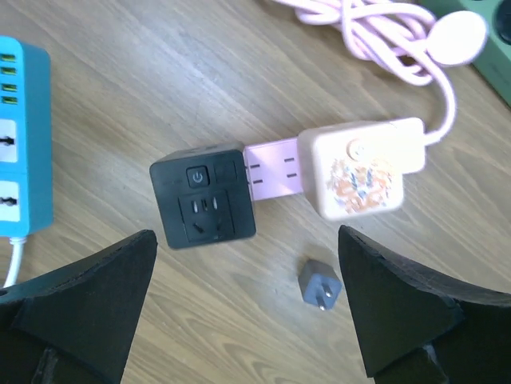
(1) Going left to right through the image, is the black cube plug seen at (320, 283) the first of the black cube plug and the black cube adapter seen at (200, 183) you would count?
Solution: no
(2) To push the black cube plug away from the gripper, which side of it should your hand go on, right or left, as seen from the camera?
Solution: left
